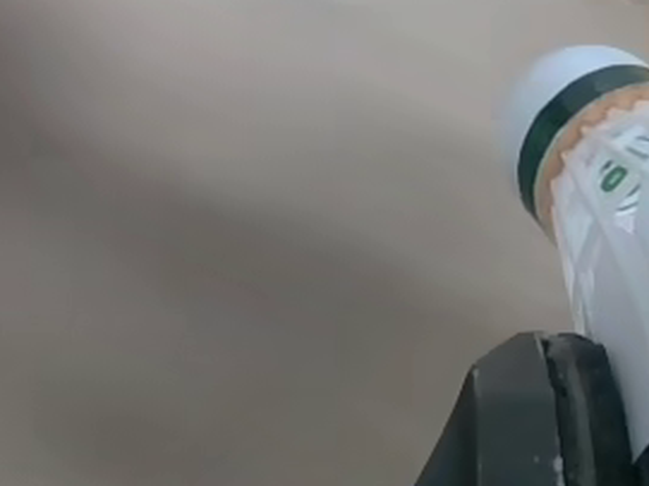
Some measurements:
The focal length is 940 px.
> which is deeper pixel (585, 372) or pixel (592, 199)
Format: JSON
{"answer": "pixel (592, 199)"}
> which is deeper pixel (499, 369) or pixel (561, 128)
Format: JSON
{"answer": "pixel (561, 128)"}
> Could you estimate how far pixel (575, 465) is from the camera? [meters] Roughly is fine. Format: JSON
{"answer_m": 0.07}
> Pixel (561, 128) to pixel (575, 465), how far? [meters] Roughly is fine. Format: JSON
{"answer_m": 0.06}
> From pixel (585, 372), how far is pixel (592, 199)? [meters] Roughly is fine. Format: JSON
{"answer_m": 0.03}
